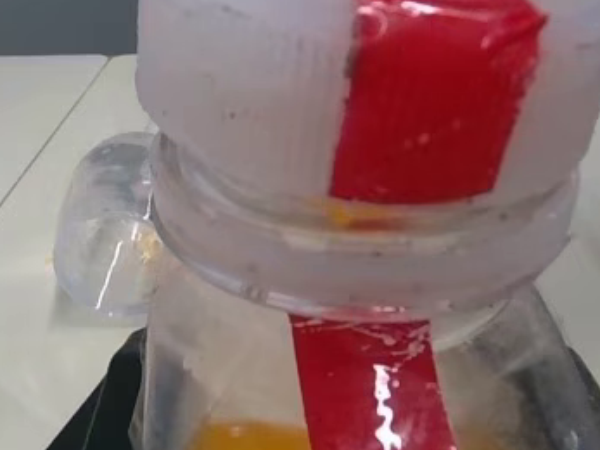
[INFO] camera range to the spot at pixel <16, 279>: 336mm
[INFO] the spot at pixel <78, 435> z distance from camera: 66mm
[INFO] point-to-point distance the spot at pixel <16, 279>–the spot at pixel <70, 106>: 231mm
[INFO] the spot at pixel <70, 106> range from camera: 531mm
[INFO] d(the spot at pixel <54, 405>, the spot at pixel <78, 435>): 220mm
